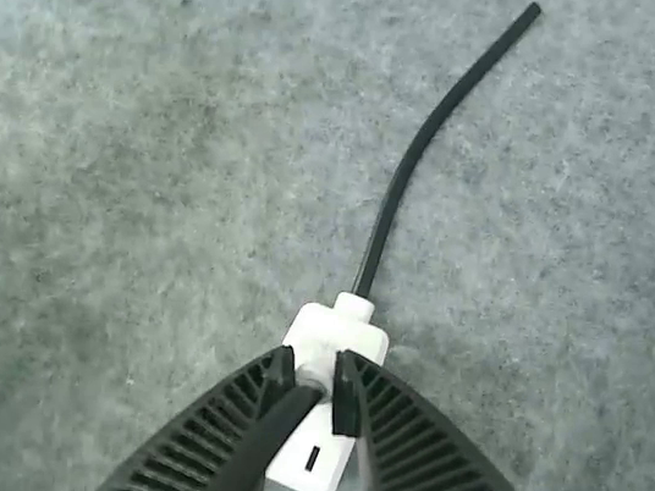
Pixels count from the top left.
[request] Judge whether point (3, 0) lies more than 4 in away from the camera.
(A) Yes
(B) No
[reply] (A) Yes
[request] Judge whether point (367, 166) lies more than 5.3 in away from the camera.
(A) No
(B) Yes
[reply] (B) Yes
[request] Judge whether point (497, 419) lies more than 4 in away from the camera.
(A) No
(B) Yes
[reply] (B) Yes
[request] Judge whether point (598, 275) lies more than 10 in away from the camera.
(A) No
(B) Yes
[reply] (A) No
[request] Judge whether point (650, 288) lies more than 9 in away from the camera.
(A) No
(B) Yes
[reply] (A) No
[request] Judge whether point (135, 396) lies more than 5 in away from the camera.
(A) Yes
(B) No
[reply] (A) Yes
